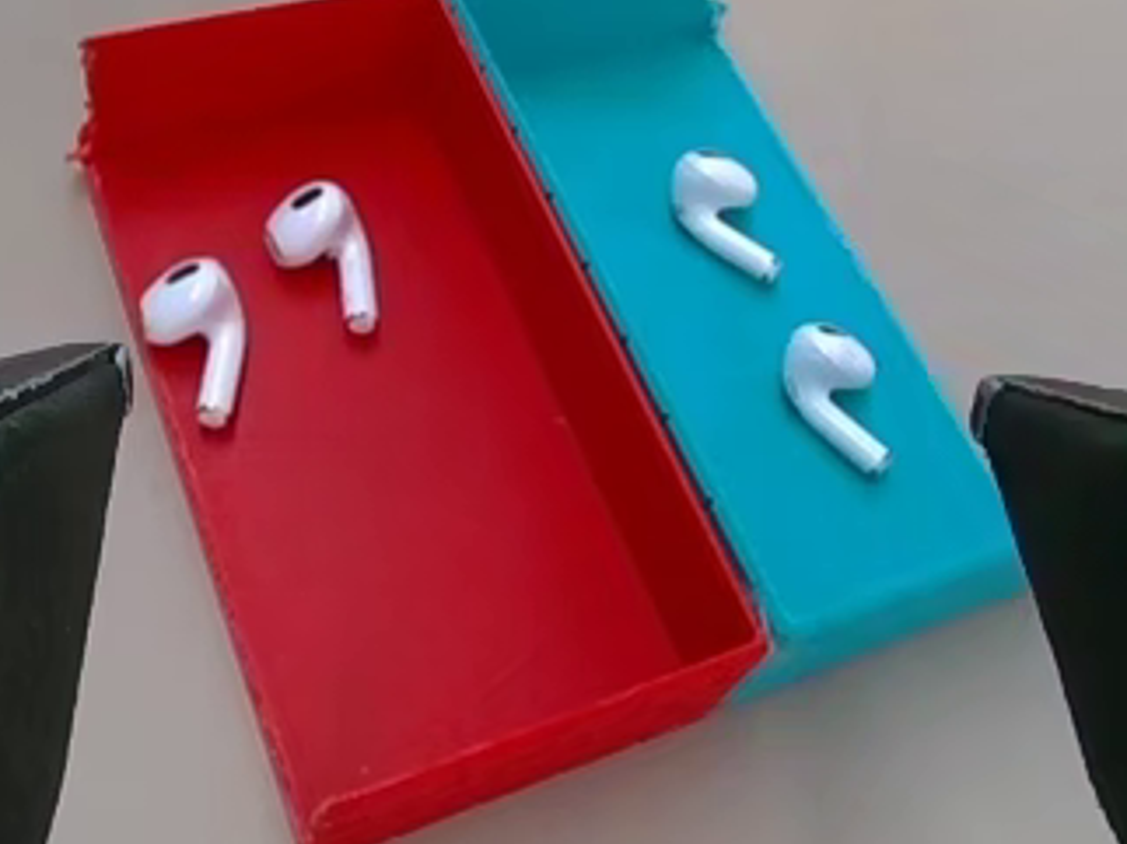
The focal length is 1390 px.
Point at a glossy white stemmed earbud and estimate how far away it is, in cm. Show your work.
Position in the image: (824, 362)
Endpoints: (821, 322), (841, 453)
Size in pixels = √((841 − 821)² + (453 − 322)²) = 133 px
True size ≈ 2.6 cm
Depth = focal length × true size ÷ size in pixels = 1390 × 2.6 ÷ 133 = 27.2 cm
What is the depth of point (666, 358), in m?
0.28
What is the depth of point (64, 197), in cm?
27.8
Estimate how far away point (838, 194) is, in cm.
30.8
